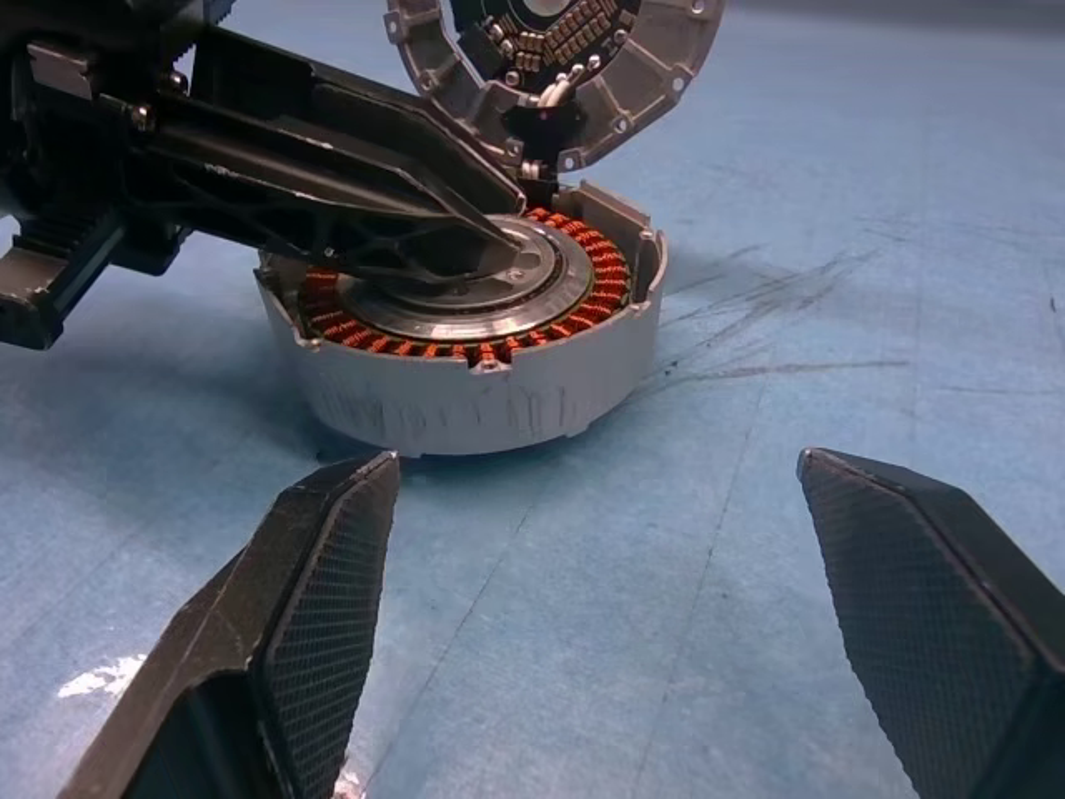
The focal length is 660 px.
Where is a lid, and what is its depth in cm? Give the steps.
Location: (553, 82)
Endpoints: (416, 89), (686, 89)
Size in the image = 686 - 416 = 270 px
True size ≈ 7.6 cm
Depth = focal length * true size / size in the image = 660 * 7.6 / 270 = 18.6 cm
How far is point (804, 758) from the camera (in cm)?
10.3
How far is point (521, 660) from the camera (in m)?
0.12
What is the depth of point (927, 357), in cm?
17.5
